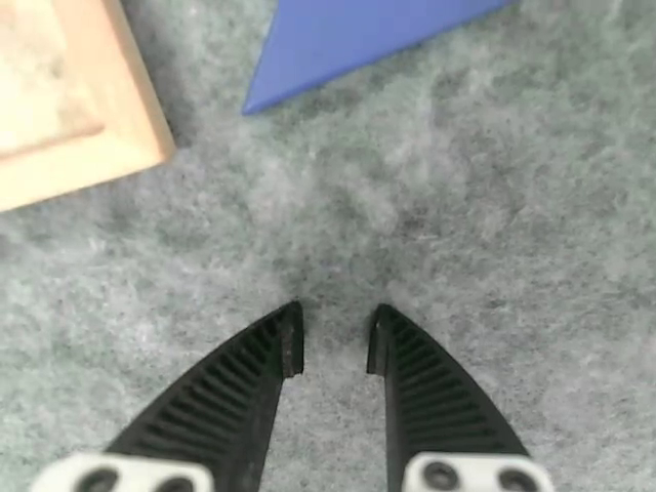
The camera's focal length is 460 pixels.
The point at 290,158 is at a depth of 4 inches.
The point at 53,329 lies at roughly 5 inches from the camera.
In this image, the depth of the point at 221,424 is roughly 3 inches.
Along the camera's viewing axis, the point at 31,89 is 4 inches out.
The point at 212,189 sits 4 inches from the camera.
